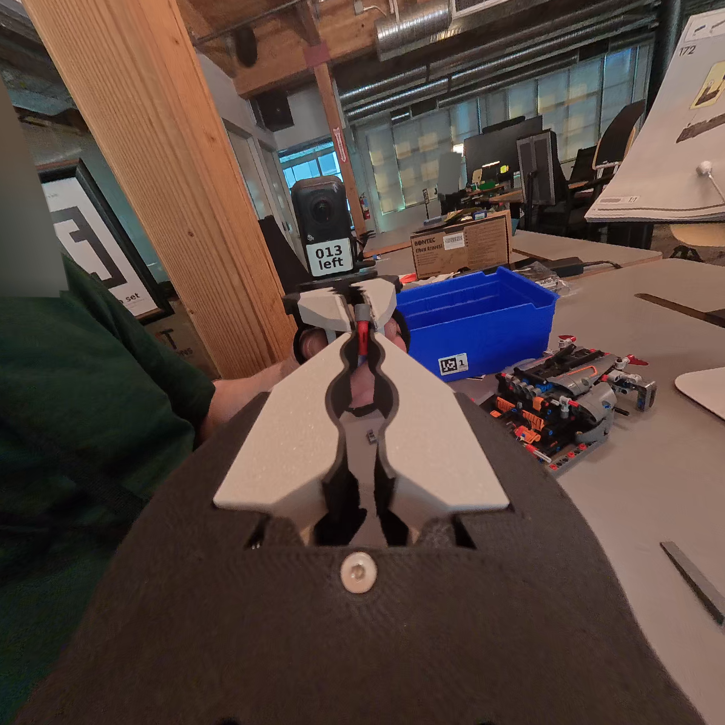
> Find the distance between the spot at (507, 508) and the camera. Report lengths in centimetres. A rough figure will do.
6 cm
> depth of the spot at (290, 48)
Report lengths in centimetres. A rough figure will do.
405 cm
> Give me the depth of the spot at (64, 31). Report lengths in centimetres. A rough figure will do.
48 cm
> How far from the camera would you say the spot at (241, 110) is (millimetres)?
4298 mm
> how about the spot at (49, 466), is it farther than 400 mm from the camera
No
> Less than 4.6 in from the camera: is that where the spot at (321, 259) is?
No
